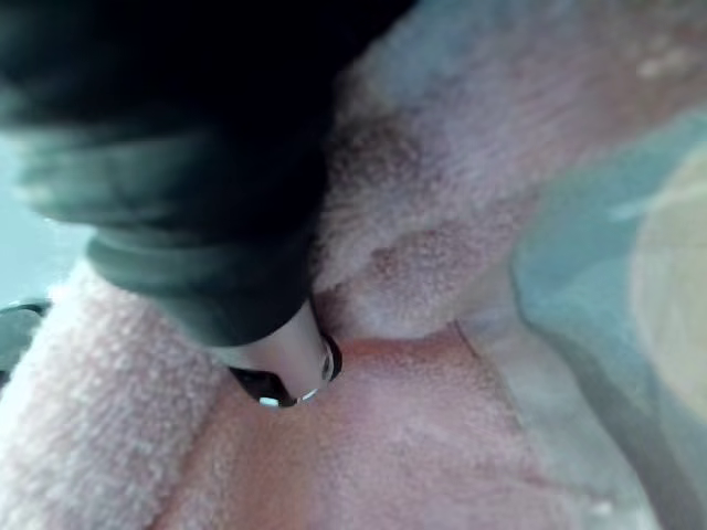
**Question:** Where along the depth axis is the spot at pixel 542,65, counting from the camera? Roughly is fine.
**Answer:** 83 mm

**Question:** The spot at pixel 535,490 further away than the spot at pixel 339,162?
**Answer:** yes

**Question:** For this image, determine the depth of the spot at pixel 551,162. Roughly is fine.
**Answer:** 100 mm

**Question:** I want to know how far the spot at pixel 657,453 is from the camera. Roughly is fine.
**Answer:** 113 mm

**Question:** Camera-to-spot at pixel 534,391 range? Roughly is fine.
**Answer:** 127 mm

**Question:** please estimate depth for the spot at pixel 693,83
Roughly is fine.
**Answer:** 104 mm

